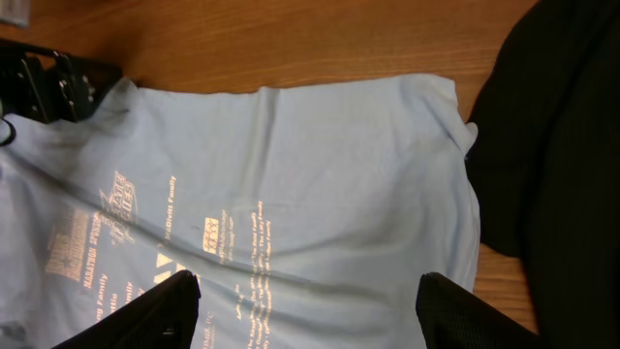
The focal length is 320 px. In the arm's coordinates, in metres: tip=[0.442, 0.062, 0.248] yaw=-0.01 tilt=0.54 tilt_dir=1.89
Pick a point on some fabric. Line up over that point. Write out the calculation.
Fabric: pixel (292, 192)
Where the gripper would land: (352, 224)
Error right in the picture ≈ -0.069 m
Error up in the picture ≈ 0.034 m
Picture right, in the arm's axes = (cos(yaw), sin(yaw)) = (cos(-0.01), sin(-0.01)) = (1.000, -0.010)
Picture up, in the arm's axes = (-sin(yaw), cos(yaw)) = (0.010, 1.000)
Move = error right · picture right + error up · picture up = -0.069 · (1.000, -0.010) + 0.034 · (0.010, 1.000) = (-0.069, 0.035) m
New position = tip + move = (0.442, 0.062) + (-0.069, 0.035) = (0.373, 0.097) m
Length of the move = √((-0.069)² + 0.035²) = 0.077 m
Lined up to begin with (within 0.02 m)? 0.077 ≥ 0.02, so no
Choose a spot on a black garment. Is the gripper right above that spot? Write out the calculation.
Black garment: pixel (543, 163)
Where the gripper would land: (352, 224)
Error right in the picture ≈ 0.179 m
Error up in the picture ≈ 0.061 m
Picture right, in the arm's axes = (cos(yaw), sin(yaw)) = (cos(-0.01), sin(-0.01)) = (1.000, -0.010)
Picture up, in the arm's axes = (-sin(yaw), cos(yaw)) = (0.010, 1.000)
Move = error right · picture right + error up · picture up = 0.179 · (1.000, -0.010) + 0.061 · (0.010, 1.000) = (0.180, 0.059) m
New position = tip + move = (0.442, 0.062) + (0.180, 0.059) = (0.622, 0.121) m
Length of the move = √(0.180² + 0.059²) = 0.189 m
Lined up (within 0.02 m)? 0.189 ≥ 0.02, so no
